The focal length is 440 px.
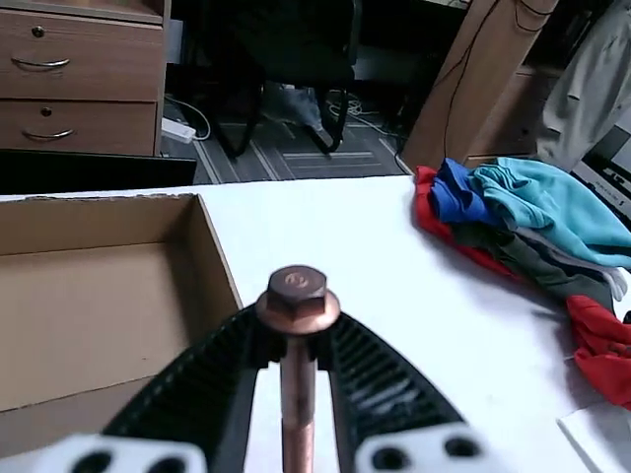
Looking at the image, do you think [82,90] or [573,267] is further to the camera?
[82,90]

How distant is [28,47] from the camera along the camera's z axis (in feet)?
3.037

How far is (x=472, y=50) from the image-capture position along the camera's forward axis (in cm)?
173.9

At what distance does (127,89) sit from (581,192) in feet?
3.267

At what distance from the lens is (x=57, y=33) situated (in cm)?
93.1

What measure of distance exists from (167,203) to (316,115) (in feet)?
6.448

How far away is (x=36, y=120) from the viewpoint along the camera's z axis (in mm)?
1045

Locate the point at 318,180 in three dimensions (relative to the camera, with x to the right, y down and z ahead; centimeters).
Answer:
(0.3, -6.5, 52.1)

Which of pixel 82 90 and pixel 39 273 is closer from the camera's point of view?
pixel 39 273

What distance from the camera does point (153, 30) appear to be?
39.58 inches

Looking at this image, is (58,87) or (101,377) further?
(58,87)

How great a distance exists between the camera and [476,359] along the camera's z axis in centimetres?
38.8

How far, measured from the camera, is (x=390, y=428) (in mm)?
82

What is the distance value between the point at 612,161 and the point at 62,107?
90.22 inches

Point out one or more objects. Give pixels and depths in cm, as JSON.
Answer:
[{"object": "copper bolt", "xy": [297, 394], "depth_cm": 13.0}]

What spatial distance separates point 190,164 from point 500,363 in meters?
0.877

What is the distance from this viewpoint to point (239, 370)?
100 mm

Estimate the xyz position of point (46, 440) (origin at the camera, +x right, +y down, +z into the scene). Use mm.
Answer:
(-148, 112, 244)
